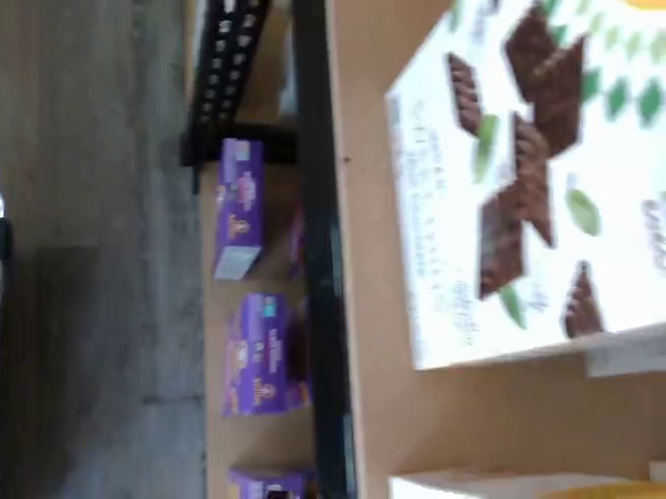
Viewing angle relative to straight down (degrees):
22 degrees
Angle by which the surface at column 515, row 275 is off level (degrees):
90 degrees
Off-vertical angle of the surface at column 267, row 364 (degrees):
86 degrees
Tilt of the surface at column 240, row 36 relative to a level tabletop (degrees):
89 degrees
